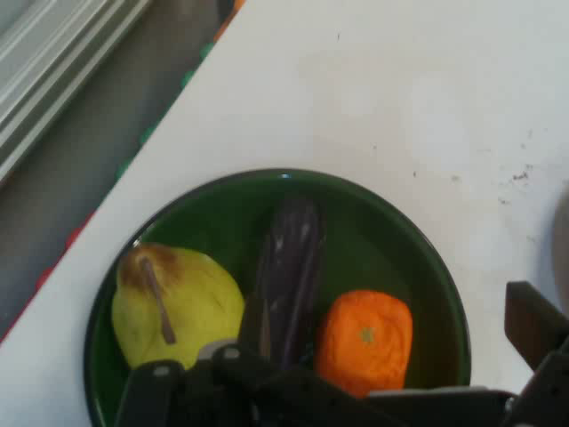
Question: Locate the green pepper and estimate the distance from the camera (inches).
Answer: I'd need a view that shows the green pepper, and this one doesn't.

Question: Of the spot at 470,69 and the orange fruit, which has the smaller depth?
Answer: The orange fruit.

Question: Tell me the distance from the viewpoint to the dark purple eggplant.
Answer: 13.0 inches.

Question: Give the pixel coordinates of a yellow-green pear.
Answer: 178,307

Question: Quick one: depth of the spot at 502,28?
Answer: 18.1 inches.

